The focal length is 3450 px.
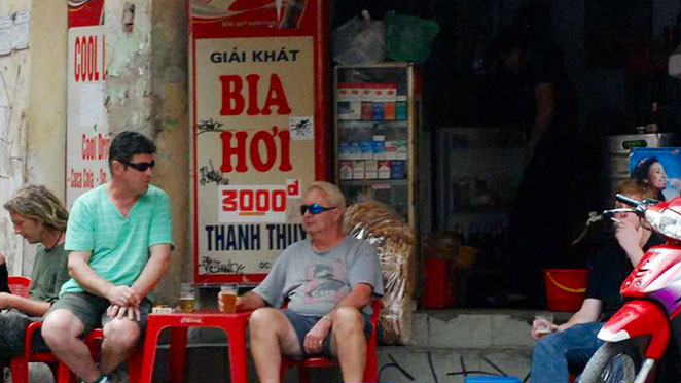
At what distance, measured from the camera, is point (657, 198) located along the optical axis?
18.3m

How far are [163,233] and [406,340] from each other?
1.71m

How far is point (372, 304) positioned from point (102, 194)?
5.43 ft

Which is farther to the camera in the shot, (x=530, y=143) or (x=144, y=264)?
(x=530, y=143)

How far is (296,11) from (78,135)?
159 cm

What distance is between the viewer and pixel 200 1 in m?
19.6

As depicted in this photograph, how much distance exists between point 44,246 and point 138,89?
3.61 feet

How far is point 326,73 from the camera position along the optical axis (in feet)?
64.4

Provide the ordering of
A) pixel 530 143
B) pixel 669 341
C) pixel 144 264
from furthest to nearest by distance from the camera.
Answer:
1. pixel 530 143
2. pixel 144 264
3. pixel 669 341

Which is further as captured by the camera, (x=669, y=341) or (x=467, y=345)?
(x=467, y=345)

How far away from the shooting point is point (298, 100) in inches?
769

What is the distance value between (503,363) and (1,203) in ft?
13.0

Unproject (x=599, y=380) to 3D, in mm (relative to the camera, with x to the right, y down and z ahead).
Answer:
(1021, 745, 13613)

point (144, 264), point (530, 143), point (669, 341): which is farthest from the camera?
point (530, 143)

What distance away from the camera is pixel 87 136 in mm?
20021

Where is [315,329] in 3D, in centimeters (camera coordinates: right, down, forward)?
(-13, 69, 1728)

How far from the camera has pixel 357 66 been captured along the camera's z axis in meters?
19.8

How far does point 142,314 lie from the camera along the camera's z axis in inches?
708

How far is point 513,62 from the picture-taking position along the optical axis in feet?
73.8

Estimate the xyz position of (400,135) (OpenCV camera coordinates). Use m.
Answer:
(0.35, -0.32, 19.79)

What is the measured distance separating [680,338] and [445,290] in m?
6.35

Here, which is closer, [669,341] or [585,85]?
[669,341]

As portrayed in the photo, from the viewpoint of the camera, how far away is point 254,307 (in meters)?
17.9
